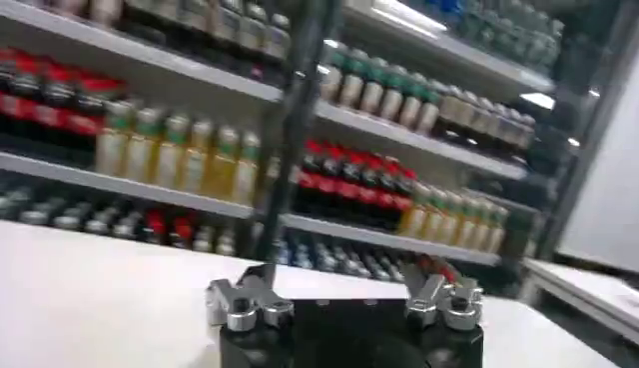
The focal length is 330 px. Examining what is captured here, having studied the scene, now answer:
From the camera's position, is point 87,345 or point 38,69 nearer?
point 87,345

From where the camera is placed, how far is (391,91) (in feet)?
3.588

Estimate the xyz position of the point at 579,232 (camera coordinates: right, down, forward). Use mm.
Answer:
(1651, 281, 2080)

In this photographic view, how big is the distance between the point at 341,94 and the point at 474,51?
0.515 m

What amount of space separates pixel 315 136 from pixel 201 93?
44.2 centimetres

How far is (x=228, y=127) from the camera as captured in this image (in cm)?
103.7

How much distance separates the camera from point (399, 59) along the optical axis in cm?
128.8

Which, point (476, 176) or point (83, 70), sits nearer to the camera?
point (83, 70)

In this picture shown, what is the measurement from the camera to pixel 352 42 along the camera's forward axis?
1.216 metres

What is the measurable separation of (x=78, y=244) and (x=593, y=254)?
9.002 ft

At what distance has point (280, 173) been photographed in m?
0.909

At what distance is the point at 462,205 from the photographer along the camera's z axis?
1.236 meters

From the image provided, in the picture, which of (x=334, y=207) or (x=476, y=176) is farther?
(x=476, y=176)

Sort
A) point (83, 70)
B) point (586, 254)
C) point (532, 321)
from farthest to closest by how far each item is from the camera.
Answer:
point (586, 254), point (83, 70), point (532, 321)

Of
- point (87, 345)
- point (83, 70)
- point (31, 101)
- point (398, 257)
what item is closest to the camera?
point (87, 345)

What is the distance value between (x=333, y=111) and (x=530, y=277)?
891mm

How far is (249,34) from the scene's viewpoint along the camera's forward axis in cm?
94.6

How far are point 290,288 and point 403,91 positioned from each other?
87.0 cm

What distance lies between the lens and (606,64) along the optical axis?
1202mm

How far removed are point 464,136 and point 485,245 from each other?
17.16 inches

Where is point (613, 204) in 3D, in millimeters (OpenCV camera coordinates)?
(1863, 103, 2078)

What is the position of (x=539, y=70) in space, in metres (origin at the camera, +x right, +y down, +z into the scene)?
(0.850, -0.456, 1.266)

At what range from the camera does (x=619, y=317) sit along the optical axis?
0.890m
